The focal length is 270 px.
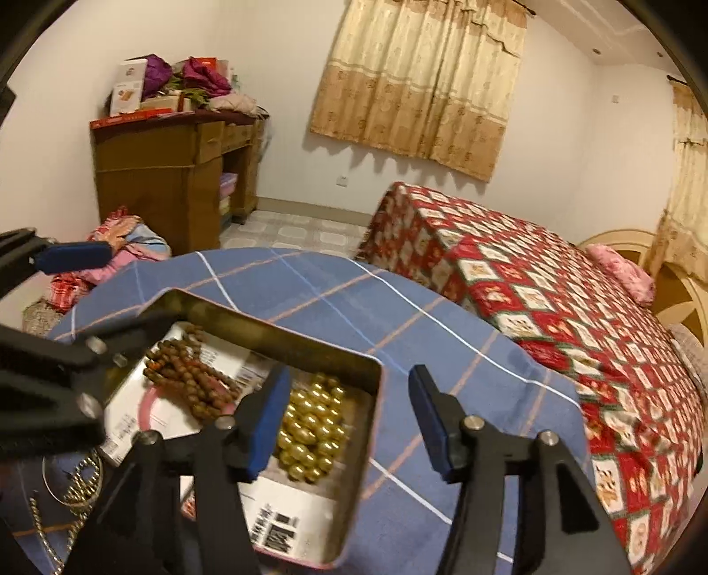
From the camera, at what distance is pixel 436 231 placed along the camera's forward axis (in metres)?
0.713

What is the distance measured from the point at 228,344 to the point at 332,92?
6.645ft

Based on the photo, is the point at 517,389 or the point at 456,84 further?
the point at 456,84

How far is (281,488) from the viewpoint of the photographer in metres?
0.146

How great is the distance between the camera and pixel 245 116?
1.179 meters

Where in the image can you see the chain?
(80, 487)

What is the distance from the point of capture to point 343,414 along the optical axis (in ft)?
0.667

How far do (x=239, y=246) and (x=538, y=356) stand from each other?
1.638 m

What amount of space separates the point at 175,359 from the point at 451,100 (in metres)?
2.264

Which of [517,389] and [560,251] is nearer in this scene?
[517,389]

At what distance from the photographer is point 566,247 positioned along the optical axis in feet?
4.093

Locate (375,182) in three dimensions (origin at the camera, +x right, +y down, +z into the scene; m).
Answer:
(0.247, -0.976, 2.052)

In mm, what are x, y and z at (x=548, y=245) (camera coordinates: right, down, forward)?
(1047, -291, 1088)

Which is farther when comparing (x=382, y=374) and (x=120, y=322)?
(x=382, y=374)

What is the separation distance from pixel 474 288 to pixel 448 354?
0.260 m

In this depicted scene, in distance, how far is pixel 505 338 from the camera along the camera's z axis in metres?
0.312

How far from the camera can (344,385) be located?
223 millimetres

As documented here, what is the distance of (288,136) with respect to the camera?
1.785 meters
